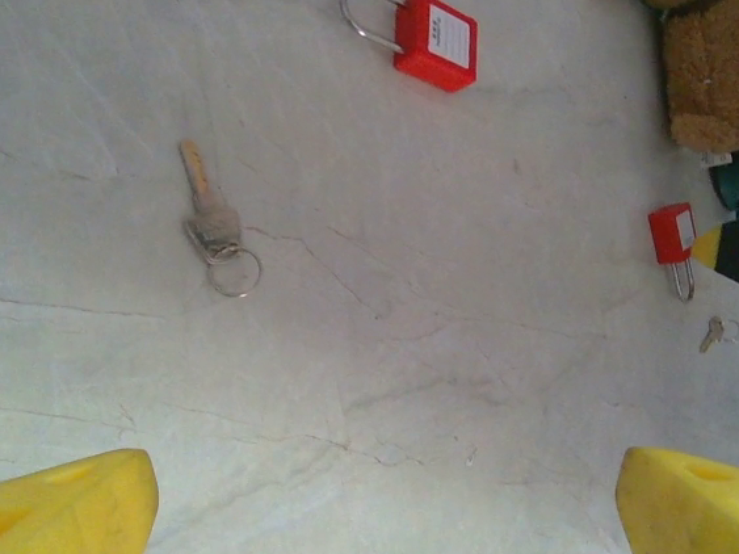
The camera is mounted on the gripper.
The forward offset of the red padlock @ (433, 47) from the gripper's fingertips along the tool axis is 232 millimeters.
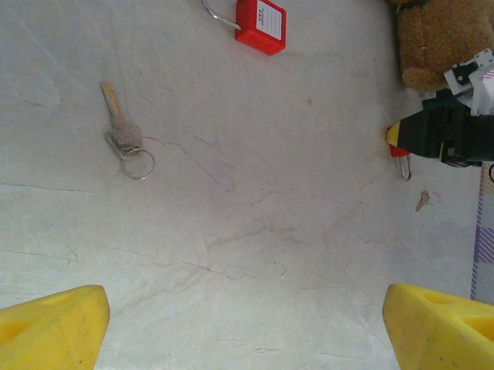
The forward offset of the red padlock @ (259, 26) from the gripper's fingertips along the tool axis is 228 millimeters.
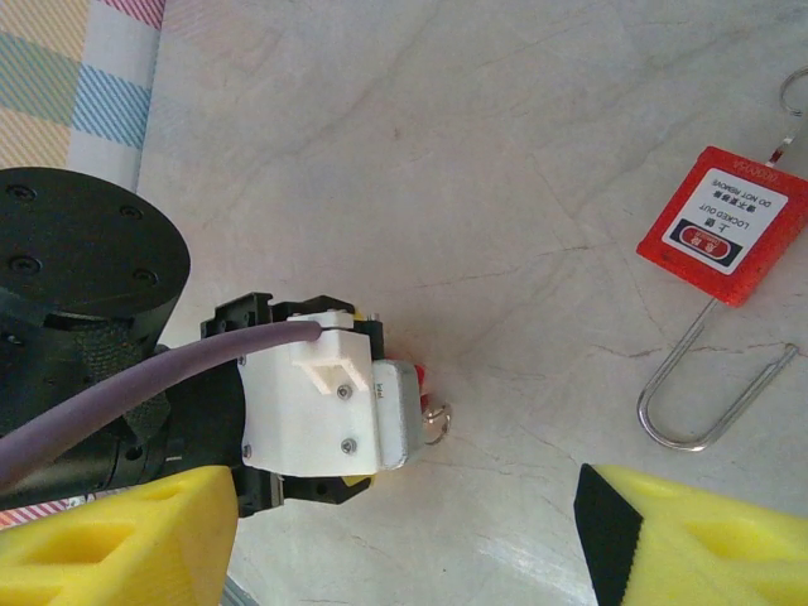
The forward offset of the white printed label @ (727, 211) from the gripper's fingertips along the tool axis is 100 millimeters.
